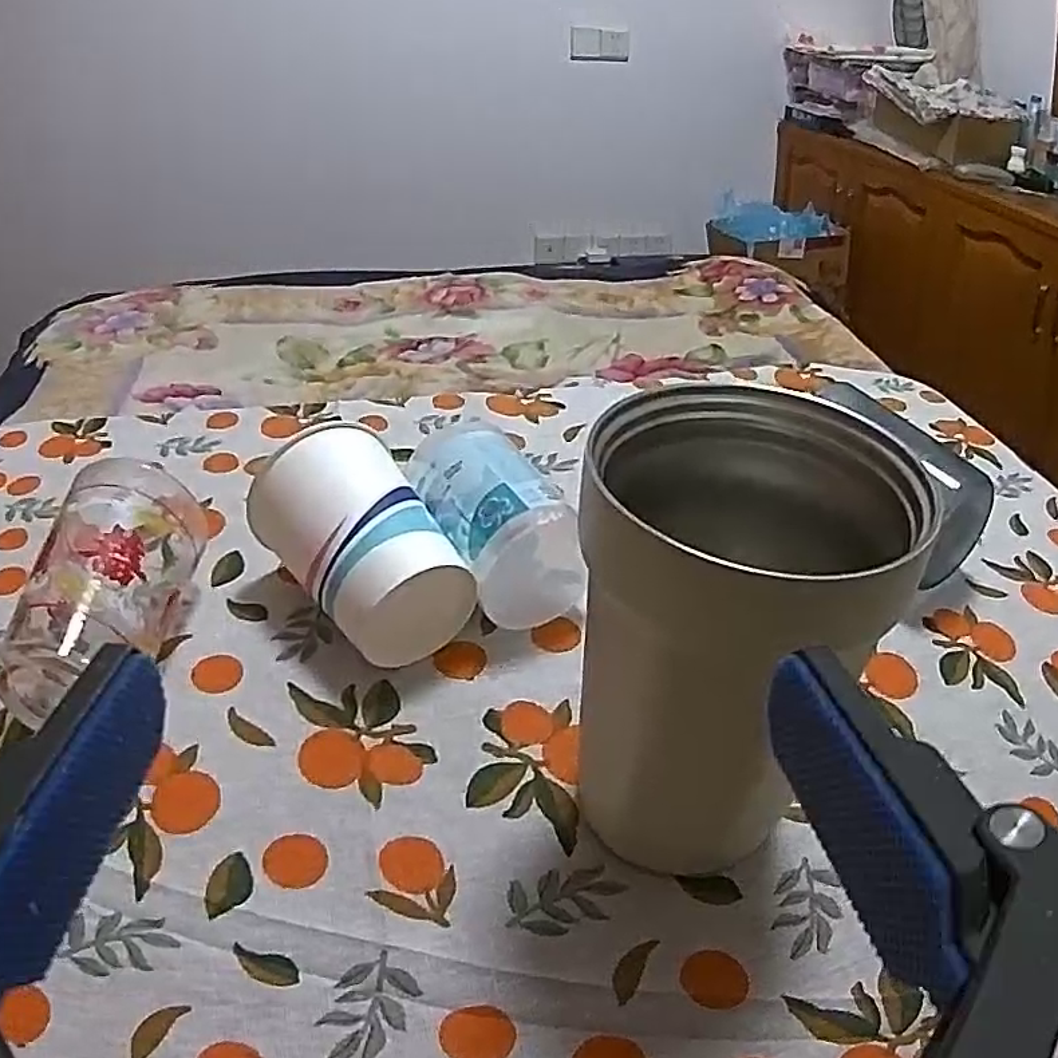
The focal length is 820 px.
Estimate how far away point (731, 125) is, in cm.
225.0
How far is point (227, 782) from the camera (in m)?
0.255
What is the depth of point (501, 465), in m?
0.337
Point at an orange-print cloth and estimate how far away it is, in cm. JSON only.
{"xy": [375, 1017], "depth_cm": 18.3}
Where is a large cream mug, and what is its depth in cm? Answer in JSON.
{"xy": [746, 521], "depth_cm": 22.8}
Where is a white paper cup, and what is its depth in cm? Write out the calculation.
Pixel: (330, 502)
Endpoints: (281, 448), (450, 637)
Apparent span = √((450 - 281)² + (637 - 448)²) = 254 px
Real span ≈ 10.1 cm
Distance = focal length × real span / apparent span = 820 × 10.1 / 254 = 32.6 cm
